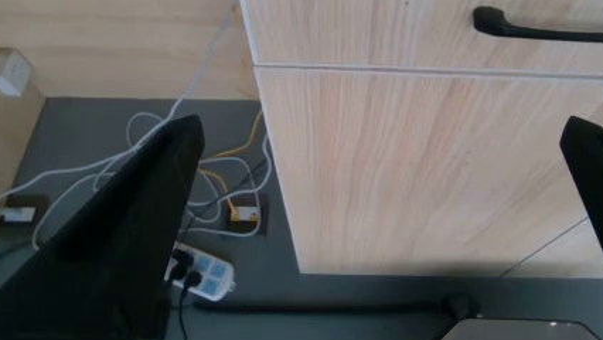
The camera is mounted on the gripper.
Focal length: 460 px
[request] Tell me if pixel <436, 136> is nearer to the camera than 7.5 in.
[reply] No.
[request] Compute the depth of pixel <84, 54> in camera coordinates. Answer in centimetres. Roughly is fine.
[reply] 104
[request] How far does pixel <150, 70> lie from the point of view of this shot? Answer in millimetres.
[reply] 1074
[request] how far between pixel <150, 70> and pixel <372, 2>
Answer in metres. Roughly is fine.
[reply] 0.87
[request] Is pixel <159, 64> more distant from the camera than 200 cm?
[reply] No.
